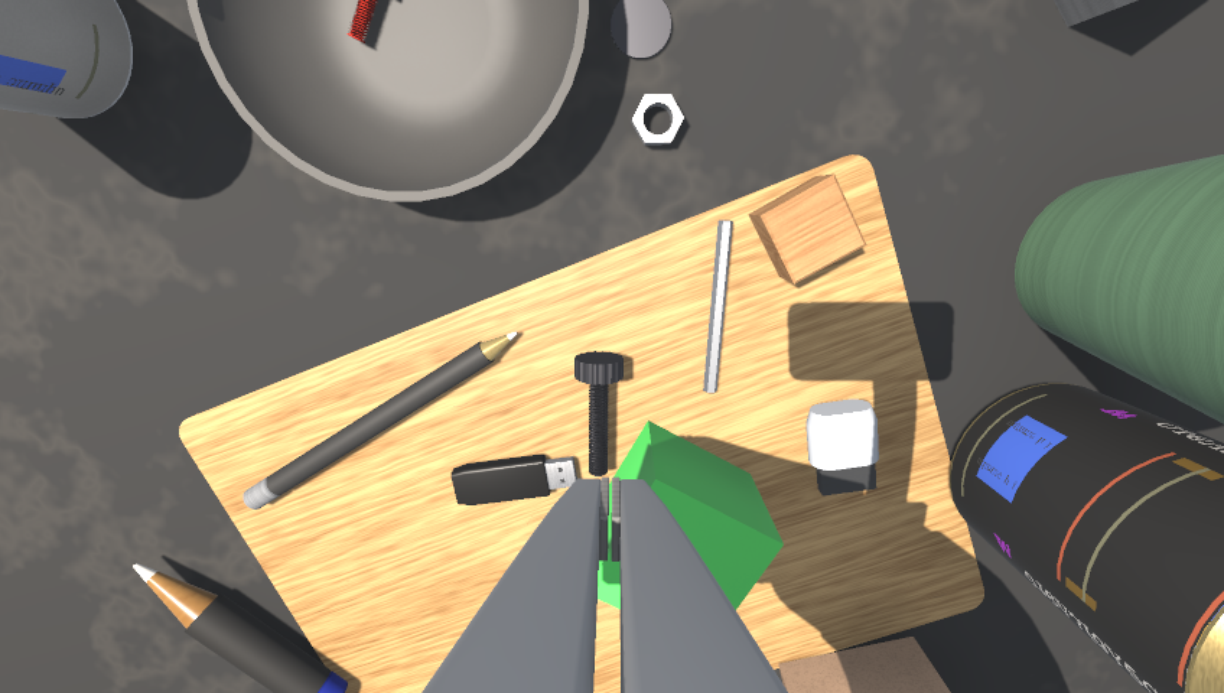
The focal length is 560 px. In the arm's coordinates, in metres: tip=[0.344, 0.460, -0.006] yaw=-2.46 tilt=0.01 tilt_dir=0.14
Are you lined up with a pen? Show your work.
Pen: at (376, 420)
Spot straight below the gripper: (613, 398)
Error right in the picture ~ -0.096 m
Error up in the picture ~ -0.007 m
Picture right, in the arm's axes = (cos(yaw), sin(yaw)) = (cos(-2.46), sin(-2.46)) = (-0.777, -0.630)
Picture up, in the arm's axes = (-sin(yaw), cos(yaw)) = (0.630, -0.777)
Move = error right * picture right + error up * picture up = -0.096 * (-0.777, -0.630) + (-0.007) * (0.630, -0.777) = (0.070, 0.066) m
Target = tip + move = (0.344, 0.460) + (0.070, 0.066) = (0.414, 0.526) m
Distance to move = sqrt(0.070**2 + 0.066**2) = 0.096 m
Lined up (within 0.02 m)? 0.096 >= 0.02, so no
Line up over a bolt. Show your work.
Bolt: at (598, 377)
Spot straight below the gripper: (613, 398)
Error right in the picture ~ -0.006 m
Error up in the picture ~ 0.015 m
Picture right, in the arm's axes = (cos(yaw), sin(yaw)) = (cos(-2.46), sin(-2.46)) = (-0.777, -0.630)
Picture up, in the arm's axes = (-sin(yaw), cos(yaw)) = (0.630, -0.777)
Move = error right * picture right + error up * picture up = -0.006 * (-0.777, -0.630) + 0.015 * (0.630, -0.777) = (0.014, -0.008) m
Target = tip + move = (0.344, 0.460) + (0.014, -0.008) = (0.358, 0.452) m
Distance to move = sqrt(0.014**2 + (-0.008)**2) = 0.016 m
Lined up already (within 0.02 m)? 0.016 < 0.02, so yes
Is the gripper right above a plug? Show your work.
Plug: at (511, 478)
Spot straight below the gripper: (613, 398)
Error right in the picture ~ -0.042 m
Error up in the picture ~ -0.033 m
Picture right, in the arm's axes = (cos(yaw), sin(yaw)) = (cos(-2.46), sin(-2.46)) = (-0.777, -0.630)
Picture up, in the arm's axes = (-sin(yaw), cos(yaw)) = (0.630, -0.777)
Move = error right * picture right + error up * picture up = -0.042 * (-0.777, -0.630) + (-0.033) * (0.630, -0.777) = (0.012, 0.052) m
Target = tip + move = (0.344, 0.460) + (0.012, 0.052) = (0.356, 0.512) m
Distance to move = sqrt(0.012**2 + 0.052**2) = 0.053 m
Lined up (within 0.02 m)? 0.053 >= 0.02, so no
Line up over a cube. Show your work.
Cube: at (702, 510)
Spot straight below the gripper: (613, 398)
Error right in the picture ~ 0.031 m
Error up in the picture ~ -0.020 m
Picture right, in the arm's axes = (cos(yaw), sin(yaw)) = (cos(-2.46), sin(-2.46)) = (-0.777, -0.630)
Picture up, in the arm's axes = (-sin(yaw), cos(yaw)) = (0.630, -0.777)
Move = error right * picture right + error up * picture up = 0.031 * (-0.777, -0.630) + (-0.020) * (0.630, -0.777) = (-0.037, -0.004) m
Target = tip + move = (0.344, 0.460) + (-0.037, -0.004) = (0.307, 0.456) m
Distance to move = sqrt((-0.037)**2 + (-0.004)**2) = 0.037 m
Lined up already (within 0.02 m)? 0.037 >= 0.02, so no
